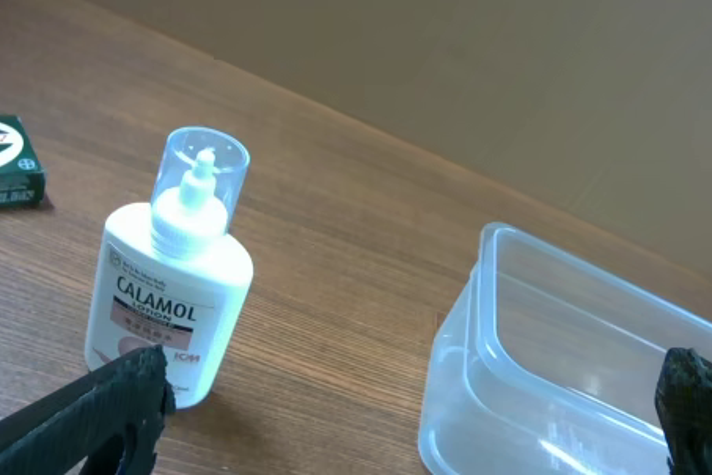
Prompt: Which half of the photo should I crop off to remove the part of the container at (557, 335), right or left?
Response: Right.

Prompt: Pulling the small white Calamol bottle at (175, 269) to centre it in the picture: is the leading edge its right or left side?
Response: Right.

